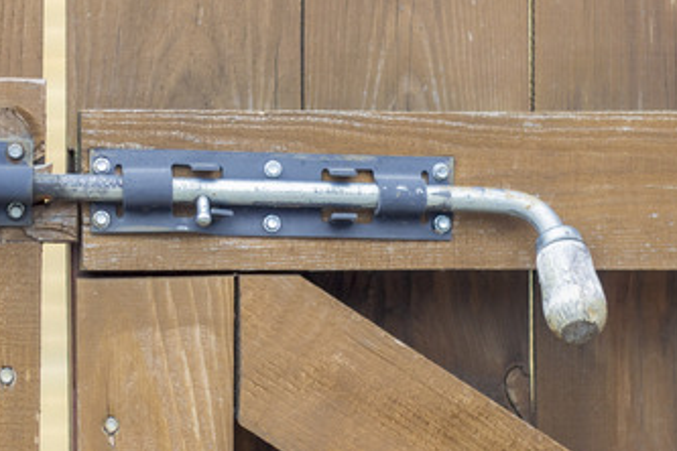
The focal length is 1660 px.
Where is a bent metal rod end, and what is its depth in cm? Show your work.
Position in the image: (570, 285)
Opposite edges: (556, 228), (584, 342)
Apparent size = √((584 - 556)² + (342 - 228)²) = 117 px
True size ≈ 6.6 cm
Depth = focal length · true size / apparent size = 1660 · 6.6 / 117 = 93.6 cm
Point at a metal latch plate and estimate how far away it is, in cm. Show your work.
Position in the image: (285, 218)
Opposite edges: (90, 165), (448, 181)
Apparent size = √((448 - 90)² + (181 - 165)²) = 358 px
True size ≈ 22.1 cm
Depth = focal length · true size / apparent size = 1660 · 22.1 / 358 = 102.5 cm
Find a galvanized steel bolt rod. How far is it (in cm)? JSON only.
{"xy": [549, 250], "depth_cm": 96.4}
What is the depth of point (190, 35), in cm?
107.4
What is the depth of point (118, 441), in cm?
103.0
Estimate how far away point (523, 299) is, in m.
1.11
